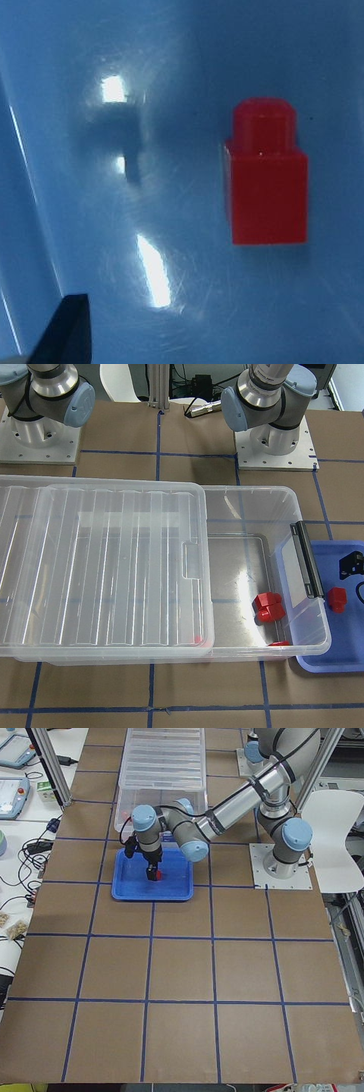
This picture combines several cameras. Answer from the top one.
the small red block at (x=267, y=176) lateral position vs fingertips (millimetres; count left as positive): -16
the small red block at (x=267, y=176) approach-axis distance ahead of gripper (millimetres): 37
